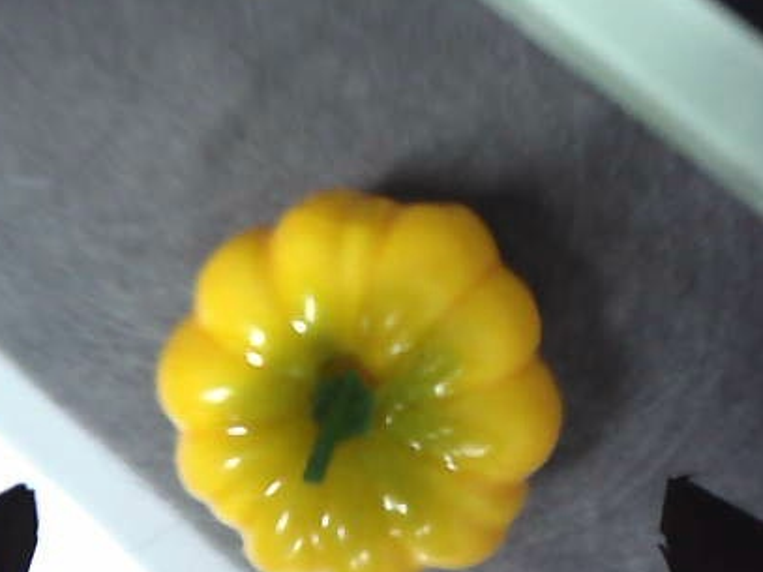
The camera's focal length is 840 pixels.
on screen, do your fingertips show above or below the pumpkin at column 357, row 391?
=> below
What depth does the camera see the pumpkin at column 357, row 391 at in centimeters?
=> 16.6
